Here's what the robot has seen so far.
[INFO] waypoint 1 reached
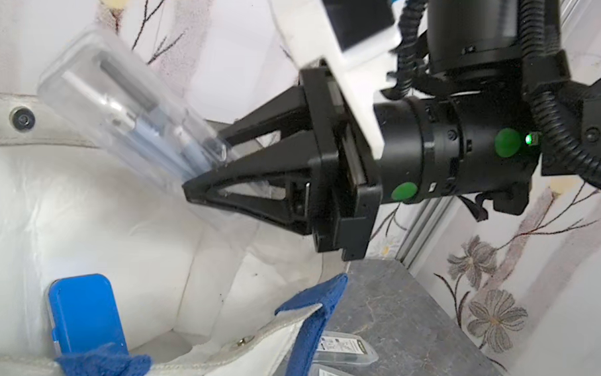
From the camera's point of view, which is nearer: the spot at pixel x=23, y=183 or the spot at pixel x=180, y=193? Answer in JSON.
{"estimate": "spot at pixel x=180, y=193"}

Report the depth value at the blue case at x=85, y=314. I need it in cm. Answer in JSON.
{"estimate_cm": 32.5}

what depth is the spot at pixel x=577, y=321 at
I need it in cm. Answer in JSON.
{"estimate_cm": 68.5}

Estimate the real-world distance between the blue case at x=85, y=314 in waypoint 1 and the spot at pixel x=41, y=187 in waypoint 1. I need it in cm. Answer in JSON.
{"estimate_cm": 9.5}

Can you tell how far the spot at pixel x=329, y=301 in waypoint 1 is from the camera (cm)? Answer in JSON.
{"estimate_cm": 25.0}

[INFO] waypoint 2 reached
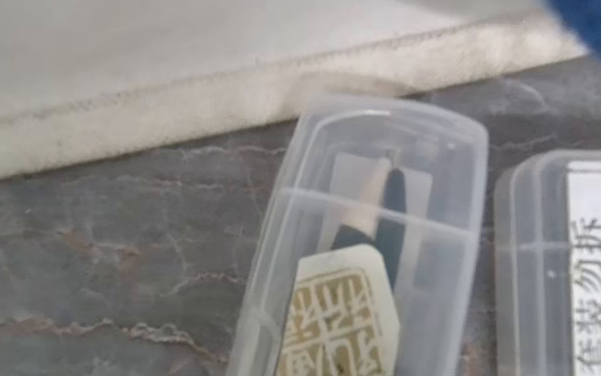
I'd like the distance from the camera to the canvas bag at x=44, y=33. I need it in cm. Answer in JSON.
{"estimate_cm": 7.9}

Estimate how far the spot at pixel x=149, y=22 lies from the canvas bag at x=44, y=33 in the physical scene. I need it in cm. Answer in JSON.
{"estimate_cm": 1.8}

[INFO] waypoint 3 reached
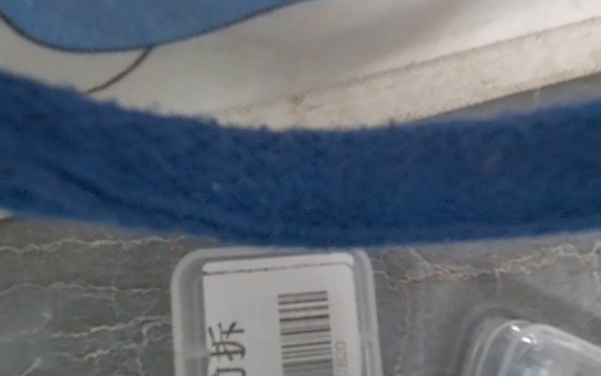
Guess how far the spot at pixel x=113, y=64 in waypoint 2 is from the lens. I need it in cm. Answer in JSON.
{"estimate_cm": 8.9}

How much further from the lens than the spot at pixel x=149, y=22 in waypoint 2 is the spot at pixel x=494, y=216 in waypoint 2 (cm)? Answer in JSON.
{"estimate_cm": 2.3}

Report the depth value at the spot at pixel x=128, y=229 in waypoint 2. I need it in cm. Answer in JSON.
{"estimate_cm": 9.5}

